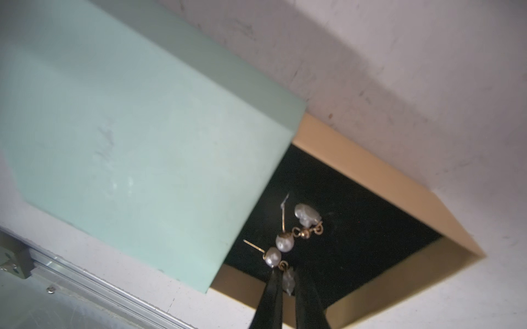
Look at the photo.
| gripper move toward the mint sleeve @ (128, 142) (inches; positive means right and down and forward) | -2.0, -2.7, -0.2 |
